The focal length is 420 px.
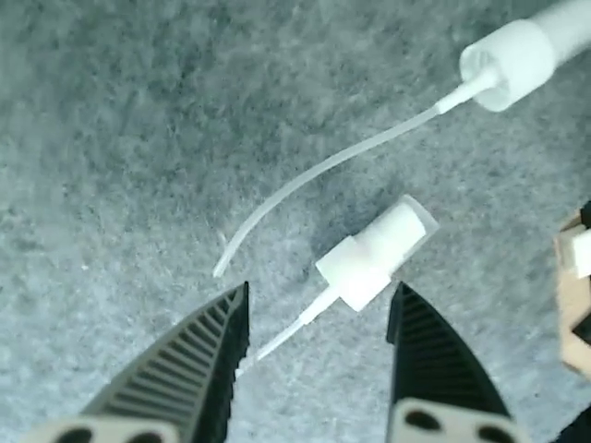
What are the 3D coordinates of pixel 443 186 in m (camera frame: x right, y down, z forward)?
(0.057, -0.014, 0.160)

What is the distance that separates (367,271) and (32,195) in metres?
0.117

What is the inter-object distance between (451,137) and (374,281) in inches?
2.36

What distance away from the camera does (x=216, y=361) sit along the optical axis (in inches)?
3.61

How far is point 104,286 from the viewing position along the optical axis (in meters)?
0.154

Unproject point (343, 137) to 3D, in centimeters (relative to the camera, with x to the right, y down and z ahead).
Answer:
(1.8, -3.1, 14.8)

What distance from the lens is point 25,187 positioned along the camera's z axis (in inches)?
5.44

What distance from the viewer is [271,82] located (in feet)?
0.452

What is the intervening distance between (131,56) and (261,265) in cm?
8.3

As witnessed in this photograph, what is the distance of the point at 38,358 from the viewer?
0.528ft

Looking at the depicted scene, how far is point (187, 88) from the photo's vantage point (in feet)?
0.442

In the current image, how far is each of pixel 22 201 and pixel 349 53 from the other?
0.119 metres

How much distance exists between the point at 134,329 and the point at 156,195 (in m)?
0.056

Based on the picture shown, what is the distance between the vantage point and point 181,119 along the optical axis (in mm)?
138

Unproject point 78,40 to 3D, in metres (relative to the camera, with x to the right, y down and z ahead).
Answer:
(-0.065, -0.055, 0.126)

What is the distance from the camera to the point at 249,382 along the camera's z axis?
0.588ft

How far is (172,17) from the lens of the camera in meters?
0.127

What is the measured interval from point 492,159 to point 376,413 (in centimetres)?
12.4

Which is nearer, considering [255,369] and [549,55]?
[549,55]

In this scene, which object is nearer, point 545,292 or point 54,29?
point 54,29

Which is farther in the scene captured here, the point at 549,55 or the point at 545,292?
the point at 545,292
